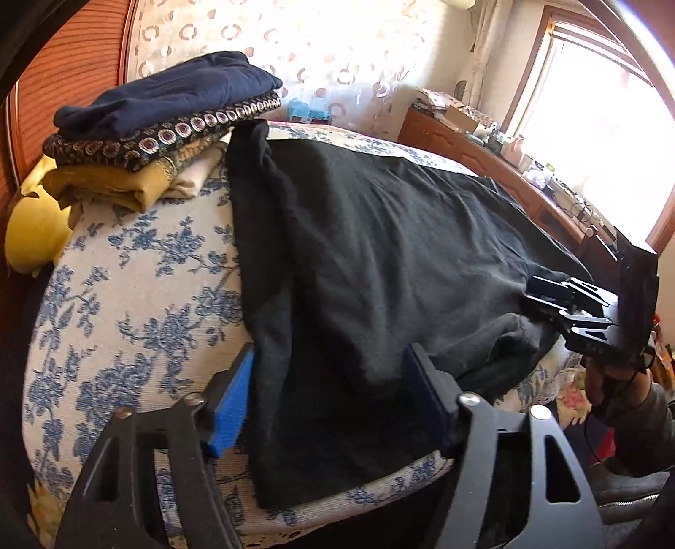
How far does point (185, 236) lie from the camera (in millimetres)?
163

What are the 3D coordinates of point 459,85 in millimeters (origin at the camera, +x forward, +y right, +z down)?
(1664, 1188, -1841)

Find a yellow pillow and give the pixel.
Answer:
(34, 228)

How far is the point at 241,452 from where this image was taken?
0.091m

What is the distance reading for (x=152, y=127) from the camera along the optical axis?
0.137 m

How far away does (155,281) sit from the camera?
5.23 inches

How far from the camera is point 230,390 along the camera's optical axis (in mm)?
79

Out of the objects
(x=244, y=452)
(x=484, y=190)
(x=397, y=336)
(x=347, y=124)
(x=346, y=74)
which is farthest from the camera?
(x=347, y=124)

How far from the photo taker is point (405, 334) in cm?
14.3

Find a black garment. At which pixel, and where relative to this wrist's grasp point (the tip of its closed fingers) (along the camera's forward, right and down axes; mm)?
[380, 262], offset (45, 34, -49)

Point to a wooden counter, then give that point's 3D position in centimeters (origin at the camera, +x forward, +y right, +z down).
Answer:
(506, 169), at (117.6, 104.5, -67.9)

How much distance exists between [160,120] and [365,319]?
0.217 meters

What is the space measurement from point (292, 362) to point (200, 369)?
0.152 ft

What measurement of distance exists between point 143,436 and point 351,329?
10.8 centimetres

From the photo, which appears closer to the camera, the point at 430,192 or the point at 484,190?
the point at 430,192

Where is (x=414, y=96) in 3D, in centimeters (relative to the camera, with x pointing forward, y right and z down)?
(178.2, 73.9, -166.9)

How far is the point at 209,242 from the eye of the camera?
0.165 meters

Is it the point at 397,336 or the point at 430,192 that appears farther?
the point at 430,192

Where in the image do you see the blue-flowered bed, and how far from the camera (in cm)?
(139, 304), 12.0 cm

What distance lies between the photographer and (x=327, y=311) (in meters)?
0.139

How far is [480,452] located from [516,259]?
0.946 ft
